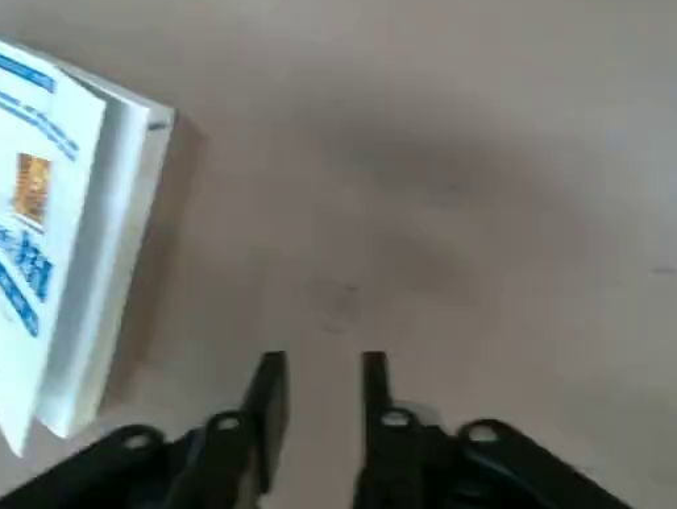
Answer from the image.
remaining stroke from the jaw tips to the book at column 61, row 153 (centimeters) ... 17
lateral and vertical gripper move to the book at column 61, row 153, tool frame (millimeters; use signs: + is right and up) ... [-178, 61]
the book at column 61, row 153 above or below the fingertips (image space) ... above
